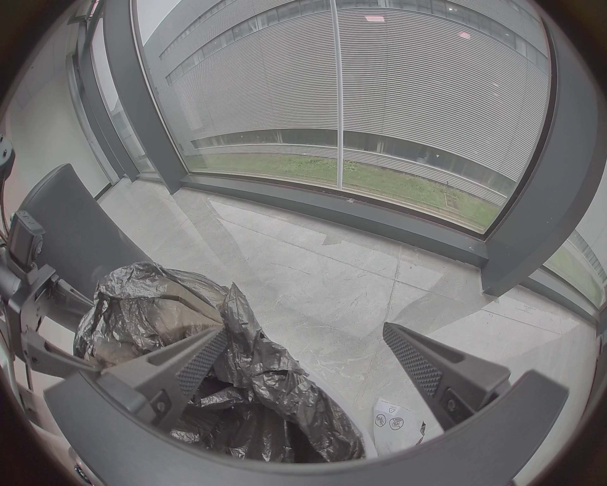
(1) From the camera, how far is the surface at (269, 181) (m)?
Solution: Roughly 0.596 m.
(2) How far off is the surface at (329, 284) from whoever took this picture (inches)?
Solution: Roughly 15.1 in.
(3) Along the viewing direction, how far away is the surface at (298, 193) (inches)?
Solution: Roughly 21.0 in.
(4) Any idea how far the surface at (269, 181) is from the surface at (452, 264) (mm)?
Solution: Roughly 668 mm.
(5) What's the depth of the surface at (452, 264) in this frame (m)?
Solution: Roughly 0.356 m.
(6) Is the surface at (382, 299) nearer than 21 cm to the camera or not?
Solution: No.
